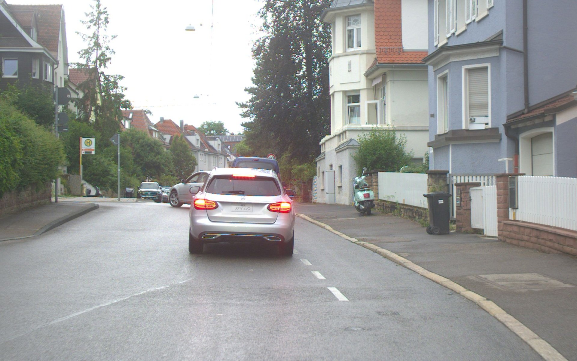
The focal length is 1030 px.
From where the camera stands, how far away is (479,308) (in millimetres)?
11353

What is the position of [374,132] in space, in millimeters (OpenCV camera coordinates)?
(3468, -1739, 40497)

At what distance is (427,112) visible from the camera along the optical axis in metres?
40.8

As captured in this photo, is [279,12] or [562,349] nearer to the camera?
[562,349]

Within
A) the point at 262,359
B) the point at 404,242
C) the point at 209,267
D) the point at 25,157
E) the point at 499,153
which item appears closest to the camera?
the point at 262,359

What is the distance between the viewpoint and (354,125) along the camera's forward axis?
4074 centimetres

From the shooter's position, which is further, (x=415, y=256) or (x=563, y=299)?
(x=415, y=256)

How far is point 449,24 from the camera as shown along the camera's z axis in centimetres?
3321

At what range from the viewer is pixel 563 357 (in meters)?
8.14

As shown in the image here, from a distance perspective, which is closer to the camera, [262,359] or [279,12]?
[262,359]

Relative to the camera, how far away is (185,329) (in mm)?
9529

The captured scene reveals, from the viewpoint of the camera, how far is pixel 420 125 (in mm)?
40633

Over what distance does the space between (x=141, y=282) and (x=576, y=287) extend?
17.9 ft

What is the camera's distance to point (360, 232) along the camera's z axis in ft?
78.5

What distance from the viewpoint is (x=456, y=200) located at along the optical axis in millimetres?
22305

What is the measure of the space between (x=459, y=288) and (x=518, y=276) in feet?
4.04

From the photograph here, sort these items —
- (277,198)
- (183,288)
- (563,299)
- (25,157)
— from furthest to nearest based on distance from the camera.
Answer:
(25,157)
(277,198)
(183,288)
(563,299)

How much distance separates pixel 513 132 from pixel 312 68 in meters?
26.8

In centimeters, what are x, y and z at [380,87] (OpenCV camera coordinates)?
(394, -375, 4339)

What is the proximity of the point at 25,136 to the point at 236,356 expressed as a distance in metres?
17.4

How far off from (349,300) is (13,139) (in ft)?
46.0

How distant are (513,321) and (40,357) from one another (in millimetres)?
4547

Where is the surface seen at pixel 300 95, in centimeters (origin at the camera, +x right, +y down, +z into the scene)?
(69, -417, 5304)
